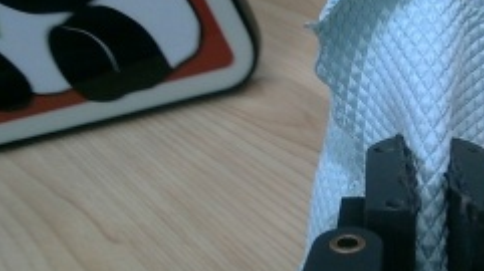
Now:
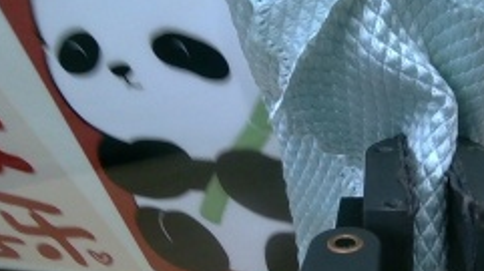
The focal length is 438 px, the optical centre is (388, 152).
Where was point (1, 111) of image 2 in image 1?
out of view
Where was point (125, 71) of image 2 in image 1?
out of view
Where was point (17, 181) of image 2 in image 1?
out of view
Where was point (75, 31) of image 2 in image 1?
out of view
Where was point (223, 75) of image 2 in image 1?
out of view
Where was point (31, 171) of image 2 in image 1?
out of view
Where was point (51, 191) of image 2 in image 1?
out of view
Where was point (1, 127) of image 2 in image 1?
out of view
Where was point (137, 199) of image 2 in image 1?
out of view
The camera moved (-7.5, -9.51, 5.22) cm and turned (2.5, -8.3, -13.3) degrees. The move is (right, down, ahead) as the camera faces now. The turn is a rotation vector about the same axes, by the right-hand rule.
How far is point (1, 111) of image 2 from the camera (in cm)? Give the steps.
Match in image 1: out of view, so can't triangulate
Estimated depth ~ 14.7 cm
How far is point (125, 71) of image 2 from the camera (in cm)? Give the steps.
Match in image 1: out of view, so can't triangulate
Estimated depth ~ 12.3 cm
